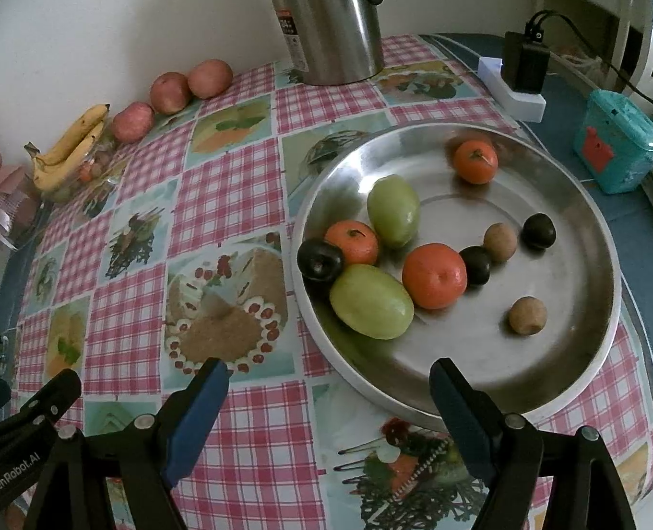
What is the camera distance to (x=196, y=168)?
31.3 centimetres

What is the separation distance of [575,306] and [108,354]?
1.326 ft

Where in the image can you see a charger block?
[525, 64]

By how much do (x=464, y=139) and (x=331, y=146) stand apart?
12.7 centimetres

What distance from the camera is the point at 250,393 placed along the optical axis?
0.600 ft

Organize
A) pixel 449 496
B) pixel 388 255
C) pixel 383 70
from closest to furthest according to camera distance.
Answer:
pixel 449 496
pixel 388 255
pixel 383 70

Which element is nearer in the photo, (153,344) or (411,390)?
(411,390)

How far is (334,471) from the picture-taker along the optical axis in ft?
0.479

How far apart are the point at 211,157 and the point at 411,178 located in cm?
22.7

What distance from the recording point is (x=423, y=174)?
234mm

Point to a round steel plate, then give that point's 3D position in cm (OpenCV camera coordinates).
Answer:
(568, 375), at (14.2, 6.2, 12.0)

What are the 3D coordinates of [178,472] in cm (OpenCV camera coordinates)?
(-3.9, 5.4, 5.6)

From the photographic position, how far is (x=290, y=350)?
7.57 inches

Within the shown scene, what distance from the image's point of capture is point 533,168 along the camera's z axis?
194 millimetres

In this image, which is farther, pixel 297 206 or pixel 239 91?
pixel 239 91

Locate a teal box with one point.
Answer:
(616, 147)

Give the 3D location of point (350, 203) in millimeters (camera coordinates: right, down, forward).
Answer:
(19, -48, 225)

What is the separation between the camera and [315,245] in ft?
0.548

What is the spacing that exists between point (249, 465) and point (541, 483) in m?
0.193

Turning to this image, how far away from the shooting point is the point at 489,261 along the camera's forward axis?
0.170 m
